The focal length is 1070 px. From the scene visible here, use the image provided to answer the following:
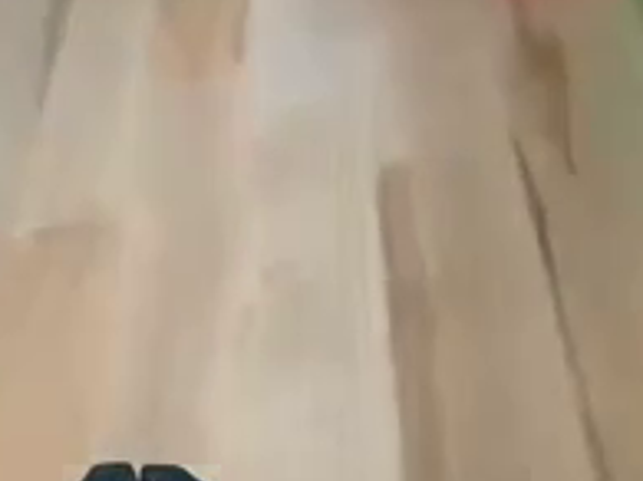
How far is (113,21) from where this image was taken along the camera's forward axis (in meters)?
0.493

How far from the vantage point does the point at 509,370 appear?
0.984 ft

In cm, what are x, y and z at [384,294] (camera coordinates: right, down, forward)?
(1.7, 1.6, 32.9)

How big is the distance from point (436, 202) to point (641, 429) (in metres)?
0.104

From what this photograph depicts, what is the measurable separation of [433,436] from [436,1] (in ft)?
0.718

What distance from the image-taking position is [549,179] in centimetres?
35.8

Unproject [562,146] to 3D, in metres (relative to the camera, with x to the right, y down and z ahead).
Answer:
(0.072, -0.028, 0.369)

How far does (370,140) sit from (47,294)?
0.124 meters

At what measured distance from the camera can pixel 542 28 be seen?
0.423m

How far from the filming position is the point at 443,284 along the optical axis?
32.9 centimetres

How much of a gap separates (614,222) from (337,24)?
160 mm

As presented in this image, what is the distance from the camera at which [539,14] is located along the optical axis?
1.415ft

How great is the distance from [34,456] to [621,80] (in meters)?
0.229

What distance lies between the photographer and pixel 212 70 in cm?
44.4

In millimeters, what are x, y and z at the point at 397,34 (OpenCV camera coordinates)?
(26, -78, 439)

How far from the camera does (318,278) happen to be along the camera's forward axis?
338 mm

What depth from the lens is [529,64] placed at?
16.08 inches
